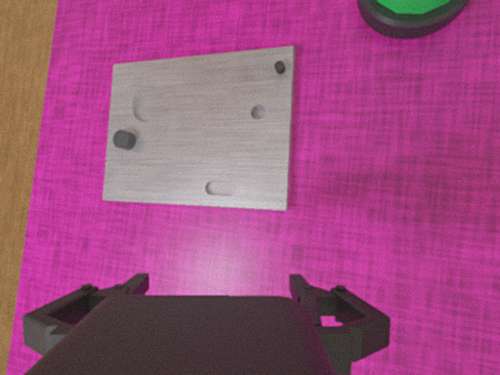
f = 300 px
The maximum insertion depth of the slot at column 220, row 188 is 0.6 centimetres.
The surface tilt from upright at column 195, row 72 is 90°.
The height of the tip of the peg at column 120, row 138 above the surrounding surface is 1.2 centimetres.
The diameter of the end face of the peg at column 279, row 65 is 0.9 centimetres.
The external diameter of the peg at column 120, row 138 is 1.9 centimetres.
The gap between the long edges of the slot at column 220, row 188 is 1.3 centimetres.
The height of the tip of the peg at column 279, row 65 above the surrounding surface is 0.8 centimetres.
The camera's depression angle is 73°.
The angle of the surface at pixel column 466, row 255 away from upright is 90°.
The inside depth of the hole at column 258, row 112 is 0.9 centimetres.
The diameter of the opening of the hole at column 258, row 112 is 1.4 centimetres.
